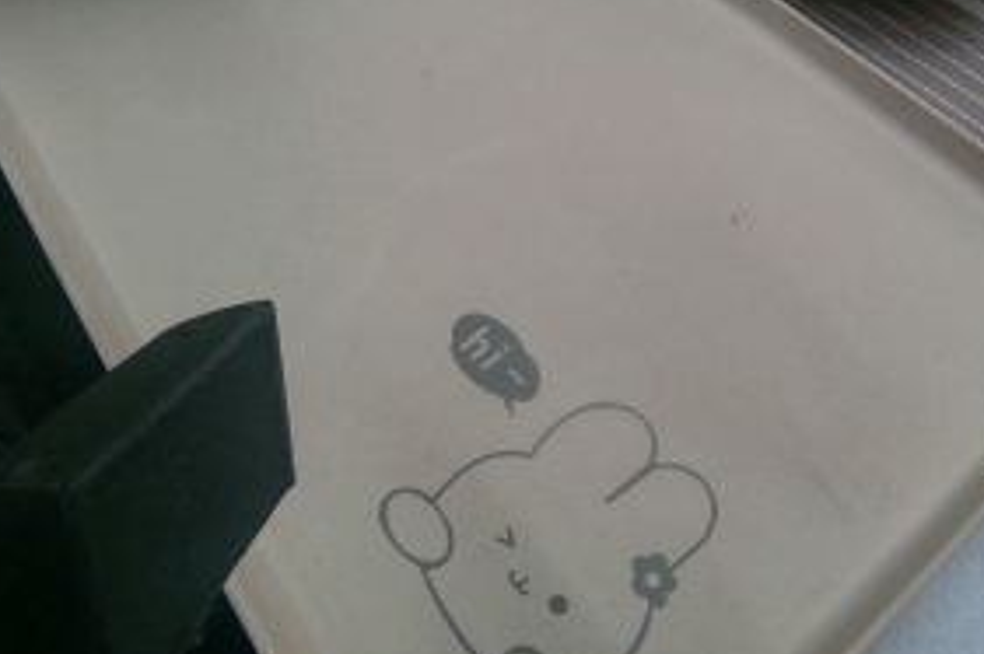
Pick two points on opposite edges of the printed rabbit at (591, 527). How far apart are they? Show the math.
True size ≈ 7.1 cm
Opposite edges: (446, 622), (687, 465)
Size in pixels = √((687 − 446)² + (622 − 465)²) = 288 px
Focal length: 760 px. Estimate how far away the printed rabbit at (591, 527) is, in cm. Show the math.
Depth = focal length × true size / size in pixels = 760 × 7.1 / 288 = 18.7 cm
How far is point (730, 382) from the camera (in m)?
0.22
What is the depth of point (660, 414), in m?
0.21
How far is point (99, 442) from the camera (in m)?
0.06
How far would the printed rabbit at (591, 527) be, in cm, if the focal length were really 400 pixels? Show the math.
Depth = focal length × true size / size in pixels = 400 × 7.1 / 288 = 9.9 cm
